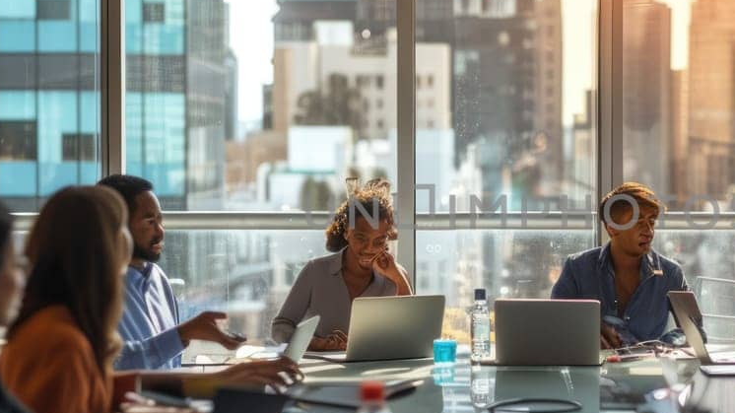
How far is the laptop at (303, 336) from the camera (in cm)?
376.4
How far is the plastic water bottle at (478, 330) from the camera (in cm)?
467.2
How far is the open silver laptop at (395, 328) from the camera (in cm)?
423.4
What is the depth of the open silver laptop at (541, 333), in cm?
418.4
